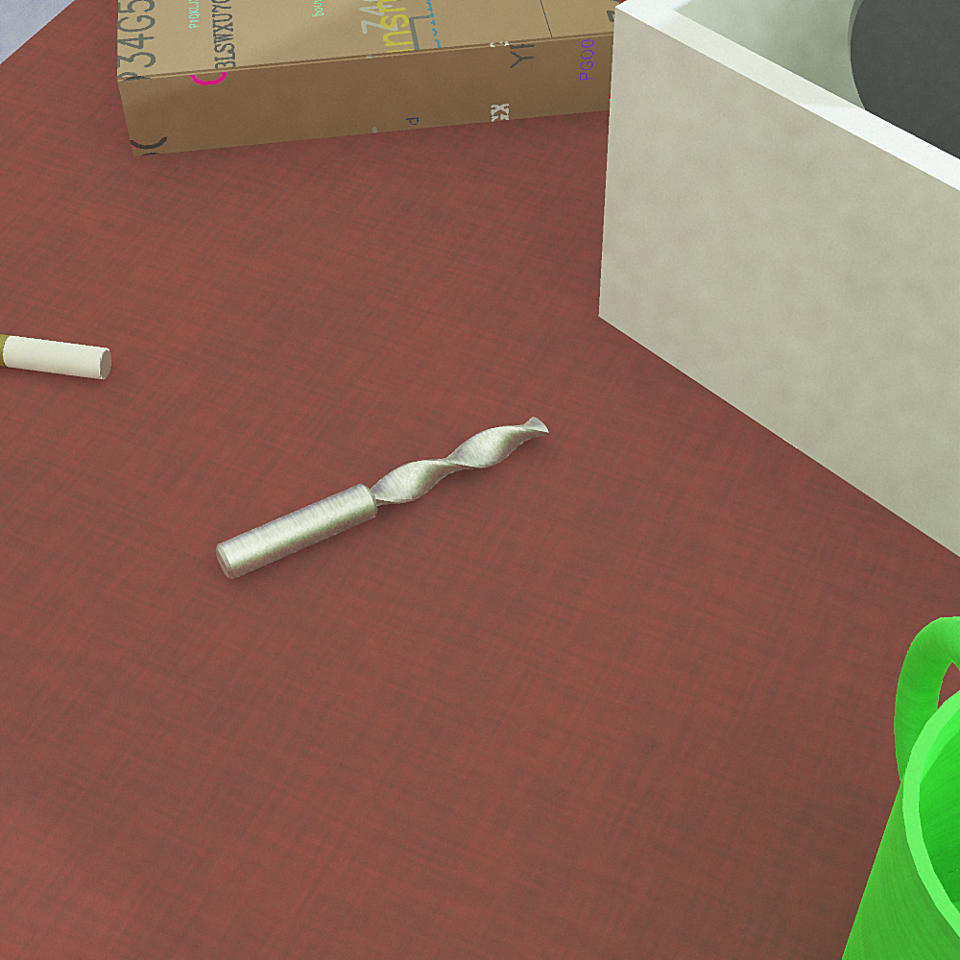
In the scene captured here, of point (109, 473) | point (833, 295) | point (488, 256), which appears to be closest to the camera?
point (833, 295)

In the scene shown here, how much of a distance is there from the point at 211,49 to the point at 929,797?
397 millimetres

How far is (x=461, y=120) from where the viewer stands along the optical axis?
0.631 metres

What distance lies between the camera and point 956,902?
1.328 feet

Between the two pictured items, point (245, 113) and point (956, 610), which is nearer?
point (956, 610)

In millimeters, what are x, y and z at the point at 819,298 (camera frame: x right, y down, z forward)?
(98, -53, 470)

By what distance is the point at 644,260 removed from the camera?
0.522m

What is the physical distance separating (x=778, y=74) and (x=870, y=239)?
5.2 centimetres

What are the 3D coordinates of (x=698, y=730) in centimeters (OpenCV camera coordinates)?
(6.0, 6.9, 44.5)

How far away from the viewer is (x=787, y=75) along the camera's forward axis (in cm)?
44.4

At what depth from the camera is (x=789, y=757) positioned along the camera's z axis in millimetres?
438

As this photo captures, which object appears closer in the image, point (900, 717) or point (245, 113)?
point (900, 717)

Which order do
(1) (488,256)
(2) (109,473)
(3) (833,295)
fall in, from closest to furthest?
(3) (833,295) < (2) (109,473) < (1) (488,256)

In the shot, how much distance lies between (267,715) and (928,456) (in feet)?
0.668

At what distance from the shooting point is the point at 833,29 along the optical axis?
54.3 cm

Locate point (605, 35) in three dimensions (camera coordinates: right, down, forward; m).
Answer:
(0.047, -0.168, 0.613)

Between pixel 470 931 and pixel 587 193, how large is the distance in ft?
0.977

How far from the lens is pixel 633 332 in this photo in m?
0.548

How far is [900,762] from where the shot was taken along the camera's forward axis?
1.313 ft

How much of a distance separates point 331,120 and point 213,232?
0.070 metres

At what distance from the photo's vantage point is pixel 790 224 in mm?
462

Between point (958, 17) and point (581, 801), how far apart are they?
0.233m

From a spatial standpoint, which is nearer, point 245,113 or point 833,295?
point 833,295
